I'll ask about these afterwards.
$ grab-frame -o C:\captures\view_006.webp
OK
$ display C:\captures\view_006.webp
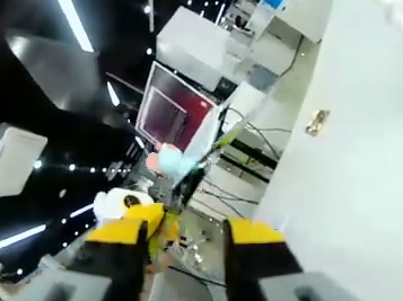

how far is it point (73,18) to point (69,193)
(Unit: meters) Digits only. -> 4.06
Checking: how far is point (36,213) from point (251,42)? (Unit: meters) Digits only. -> 5.14
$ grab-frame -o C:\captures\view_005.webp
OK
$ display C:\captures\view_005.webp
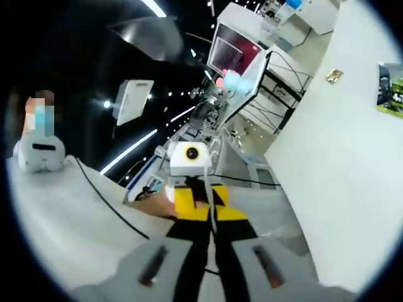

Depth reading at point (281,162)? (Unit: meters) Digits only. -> 0.35
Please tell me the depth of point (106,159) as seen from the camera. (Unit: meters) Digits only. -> 2.68
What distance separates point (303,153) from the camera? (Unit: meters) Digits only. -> 0.27
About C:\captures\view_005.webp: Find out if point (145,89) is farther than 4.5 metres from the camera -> No.
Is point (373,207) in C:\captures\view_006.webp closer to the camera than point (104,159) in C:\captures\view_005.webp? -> Yes.
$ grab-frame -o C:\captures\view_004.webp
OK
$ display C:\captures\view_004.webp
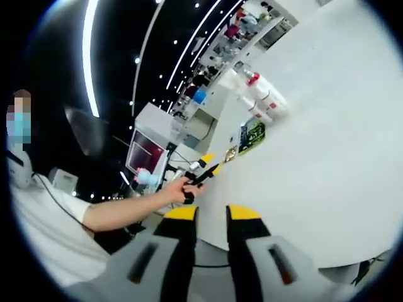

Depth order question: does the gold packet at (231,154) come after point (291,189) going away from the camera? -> Yes.
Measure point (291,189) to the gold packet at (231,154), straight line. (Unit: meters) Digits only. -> 0.29
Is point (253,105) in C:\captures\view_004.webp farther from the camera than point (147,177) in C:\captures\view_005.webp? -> No.
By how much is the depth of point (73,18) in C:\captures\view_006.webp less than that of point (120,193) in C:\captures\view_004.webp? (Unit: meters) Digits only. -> 2.47
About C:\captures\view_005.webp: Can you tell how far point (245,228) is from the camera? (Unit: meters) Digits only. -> 0.07
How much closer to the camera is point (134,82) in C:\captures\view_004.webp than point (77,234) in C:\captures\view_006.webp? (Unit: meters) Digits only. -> 2.80
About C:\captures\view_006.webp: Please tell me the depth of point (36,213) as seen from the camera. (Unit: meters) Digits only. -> 3.74
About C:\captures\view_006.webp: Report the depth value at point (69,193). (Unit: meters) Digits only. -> 4.72
